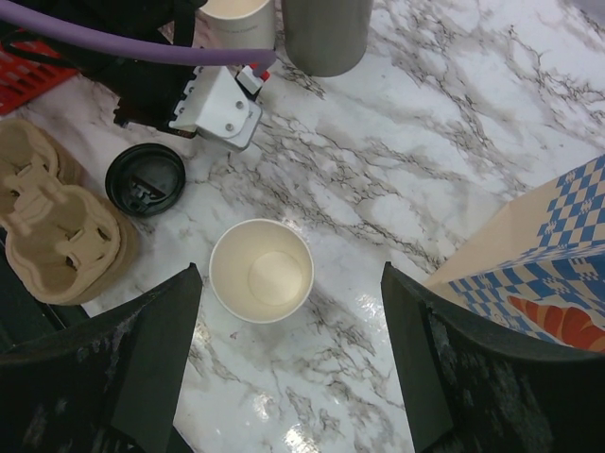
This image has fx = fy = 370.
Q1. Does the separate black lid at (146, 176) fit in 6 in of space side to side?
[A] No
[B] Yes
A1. B

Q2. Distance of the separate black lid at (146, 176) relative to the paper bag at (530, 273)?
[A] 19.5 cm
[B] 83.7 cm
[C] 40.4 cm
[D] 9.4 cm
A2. C

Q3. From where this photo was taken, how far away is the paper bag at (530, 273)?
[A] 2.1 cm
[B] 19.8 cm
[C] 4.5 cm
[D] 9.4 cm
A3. B

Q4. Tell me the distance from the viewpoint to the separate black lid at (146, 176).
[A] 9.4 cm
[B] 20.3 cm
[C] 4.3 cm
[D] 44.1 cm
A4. D

